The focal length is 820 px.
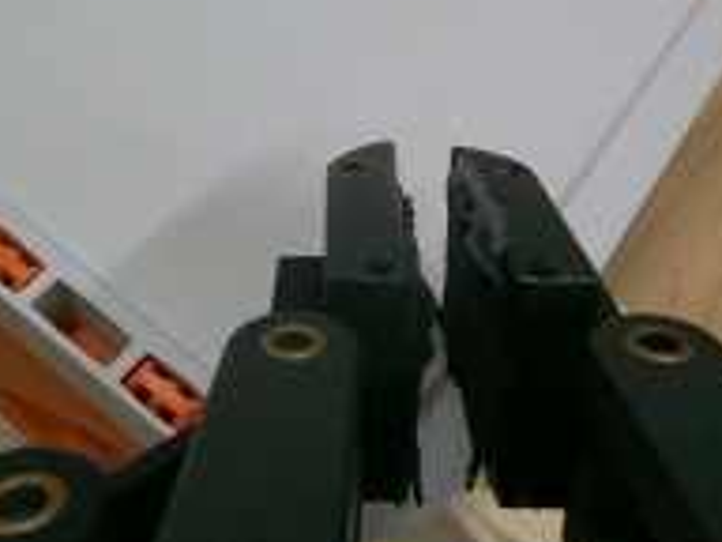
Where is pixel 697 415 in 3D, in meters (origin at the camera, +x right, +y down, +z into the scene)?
(0.026, 0.011, 0.065)

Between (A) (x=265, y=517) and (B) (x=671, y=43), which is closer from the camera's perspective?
(A) (x=265, y=517)

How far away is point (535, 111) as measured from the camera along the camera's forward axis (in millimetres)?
116

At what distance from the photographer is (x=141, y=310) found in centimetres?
9.1

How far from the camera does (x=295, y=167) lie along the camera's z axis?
101mm

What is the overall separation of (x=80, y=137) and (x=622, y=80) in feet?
0.288

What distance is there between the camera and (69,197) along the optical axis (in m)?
0.108

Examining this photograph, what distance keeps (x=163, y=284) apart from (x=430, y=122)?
43 millimetres

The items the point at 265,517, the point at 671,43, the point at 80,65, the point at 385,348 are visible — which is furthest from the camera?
the point at 671,43

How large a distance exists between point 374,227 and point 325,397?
24 millimetres

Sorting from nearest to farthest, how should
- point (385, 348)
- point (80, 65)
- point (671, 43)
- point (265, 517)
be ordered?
1. point (265, 517)
2. point (385, 348)
3. point (80, 65)
4. point (671, 43)

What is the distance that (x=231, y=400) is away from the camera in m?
0.066

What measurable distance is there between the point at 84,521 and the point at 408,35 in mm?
85

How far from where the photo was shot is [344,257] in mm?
79

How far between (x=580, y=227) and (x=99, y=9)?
0.227ft

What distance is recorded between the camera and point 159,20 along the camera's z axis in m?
0.108

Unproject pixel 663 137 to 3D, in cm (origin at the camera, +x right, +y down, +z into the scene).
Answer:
(4.8, -2.1, 12.9)

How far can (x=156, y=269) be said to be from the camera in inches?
3.62

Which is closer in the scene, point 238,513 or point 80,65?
point 238,513

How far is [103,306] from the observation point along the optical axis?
0.297 ft

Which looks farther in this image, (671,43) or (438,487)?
(671,43)

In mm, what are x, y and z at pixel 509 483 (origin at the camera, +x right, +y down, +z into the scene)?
(15, 22, 86)

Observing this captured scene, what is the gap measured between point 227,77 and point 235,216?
21 millimetres
